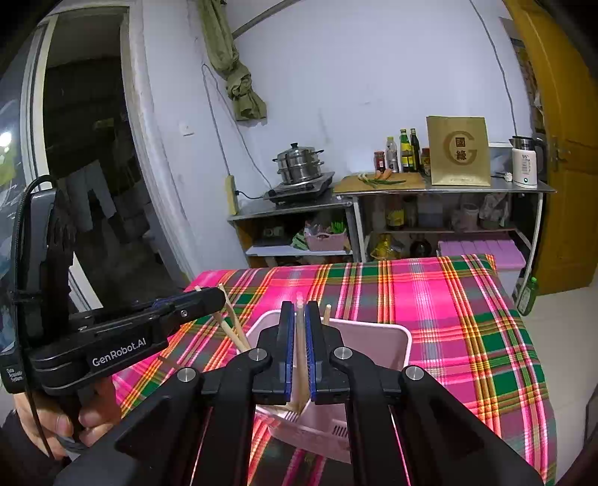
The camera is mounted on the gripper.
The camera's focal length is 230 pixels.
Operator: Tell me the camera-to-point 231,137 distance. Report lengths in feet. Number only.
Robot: 4.2
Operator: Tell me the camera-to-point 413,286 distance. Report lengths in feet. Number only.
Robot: 1.3
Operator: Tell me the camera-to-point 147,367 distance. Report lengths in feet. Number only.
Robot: 1.2
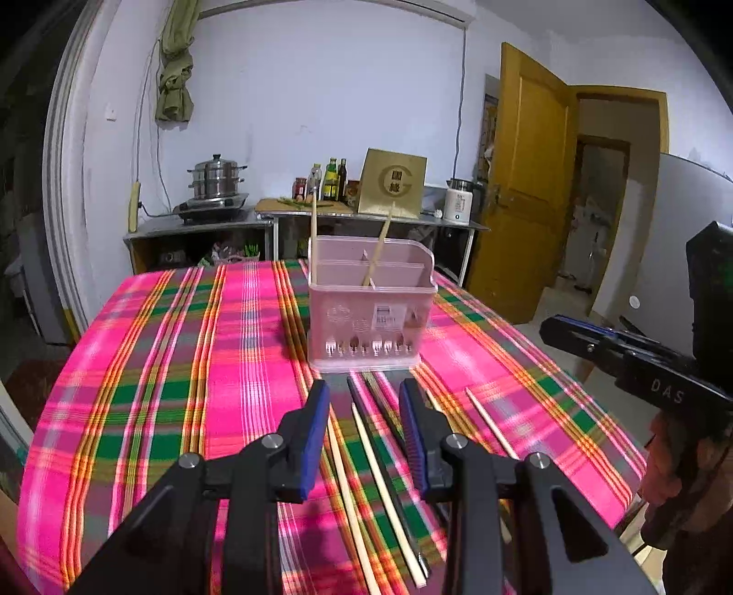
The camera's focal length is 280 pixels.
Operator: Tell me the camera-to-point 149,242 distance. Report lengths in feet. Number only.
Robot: 3.5
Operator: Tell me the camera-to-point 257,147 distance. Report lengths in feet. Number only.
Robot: 4.2
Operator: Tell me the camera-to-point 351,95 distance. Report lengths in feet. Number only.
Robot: 4.1
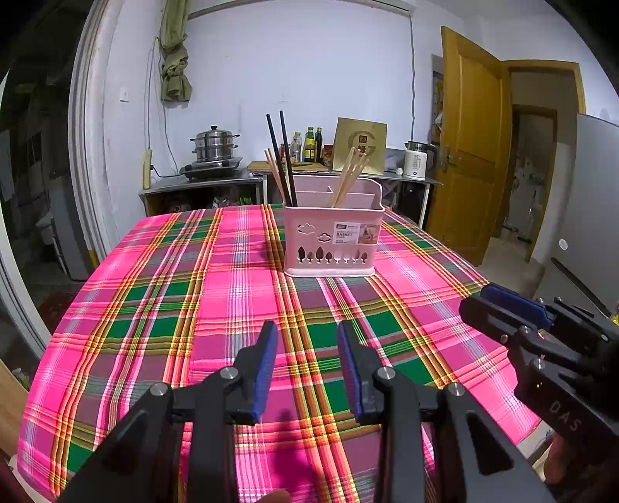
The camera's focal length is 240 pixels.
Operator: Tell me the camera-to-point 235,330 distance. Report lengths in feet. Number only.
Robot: 0.9
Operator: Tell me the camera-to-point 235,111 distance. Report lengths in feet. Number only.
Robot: 4.4
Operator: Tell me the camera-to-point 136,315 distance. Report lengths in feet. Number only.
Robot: 0.9
